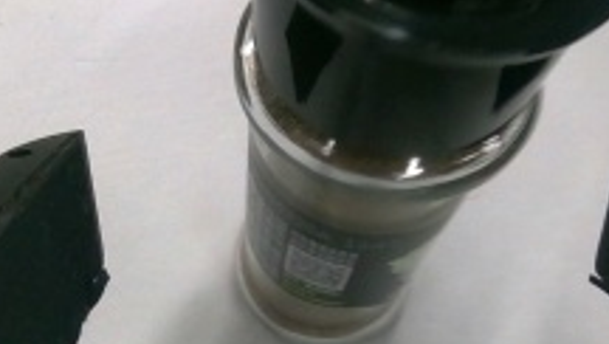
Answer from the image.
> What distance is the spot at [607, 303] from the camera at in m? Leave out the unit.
0.152
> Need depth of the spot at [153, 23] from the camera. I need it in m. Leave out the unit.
0.187
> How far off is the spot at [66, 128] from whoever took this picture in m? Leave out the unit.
0.165
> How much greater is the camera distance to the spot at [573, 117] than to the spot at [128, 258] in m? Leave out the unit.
0.036
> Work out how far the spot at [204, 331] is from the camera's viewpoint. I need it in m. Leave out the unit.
0.140
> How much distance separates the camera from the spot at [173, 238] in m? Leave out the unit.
0.151
